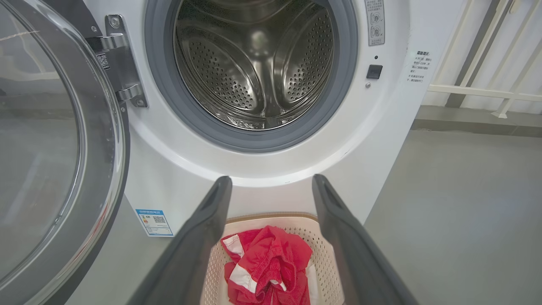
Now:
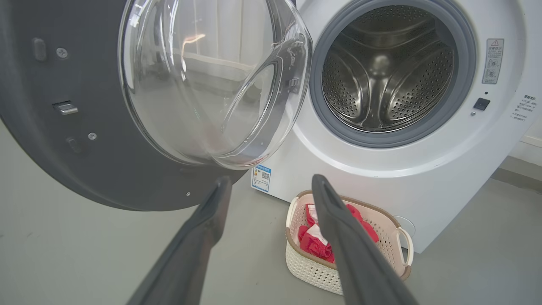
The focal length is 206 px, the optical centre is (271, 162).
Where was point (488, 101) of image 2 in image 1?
[380, 67]
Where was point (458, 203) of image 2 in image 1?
[377, 185]
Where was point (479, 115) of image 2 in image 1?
[374, 85]
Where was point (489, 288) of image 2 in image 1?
[422, 244]
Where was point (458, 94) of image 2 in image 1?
[346, 65]
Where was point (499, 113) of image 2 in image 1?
[395, 79]
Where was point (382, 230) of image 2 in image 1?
[312, 239]
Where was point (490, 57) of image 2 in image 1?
[371, 11]
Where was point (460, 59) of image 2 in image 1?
[337, 18]
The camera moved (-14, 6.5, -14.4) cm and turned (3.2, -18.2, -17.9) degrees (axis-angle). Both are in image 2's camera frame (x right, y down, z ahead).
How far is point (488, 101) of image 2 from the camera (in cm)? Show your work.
Match in image 1: (380, 67)
Lens distortion: too large to triangulate
Depth ≈ 41.8 cm
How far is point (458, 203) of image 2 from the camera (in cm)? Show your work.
Match in image 1: (377, 185)
Lens distortion: too large to triangulate
Depth ≈ 52.1 cm
